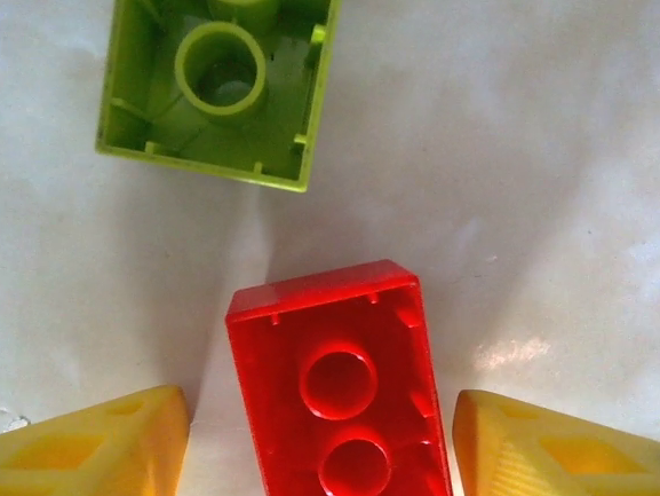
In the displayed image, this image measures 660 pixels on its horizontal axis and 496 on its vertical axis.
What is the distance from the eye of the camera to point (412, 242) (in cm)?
9.6

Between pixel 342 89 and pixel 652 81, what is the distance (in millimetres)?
68

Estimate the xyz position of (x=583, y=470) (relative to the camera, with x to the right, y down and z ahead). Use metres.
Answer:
(0.041, 0.036, 0.073)

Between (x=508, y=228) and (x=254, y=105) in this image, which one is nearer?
(x=254, y=105)

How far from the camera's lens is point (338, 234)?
3.67 inches

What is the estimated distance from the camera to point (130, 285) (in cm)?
8.9

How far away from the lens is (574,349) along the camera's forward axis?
0.340 feet

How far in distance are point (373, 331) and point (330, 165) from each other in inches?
1.38

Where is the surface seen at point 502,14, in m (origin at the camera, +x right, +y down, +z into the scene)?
(0.035, -0.048, 0.092)

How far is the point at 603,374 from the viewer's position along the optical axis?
0.346 feet

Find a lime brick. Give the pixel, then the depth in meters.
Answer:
(223, 71), 0.082 meters

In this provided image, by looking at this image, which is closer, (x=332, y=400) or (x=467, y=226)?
(x=332, y=400)

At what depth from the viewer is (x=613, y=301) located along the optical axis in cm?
10.3

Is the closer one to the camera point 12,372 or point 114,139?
point 114,139

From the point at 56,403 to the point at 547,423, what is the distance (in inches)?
3.70

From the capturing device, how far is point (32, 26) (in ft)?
0.265

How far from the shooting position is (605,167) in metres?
0.099
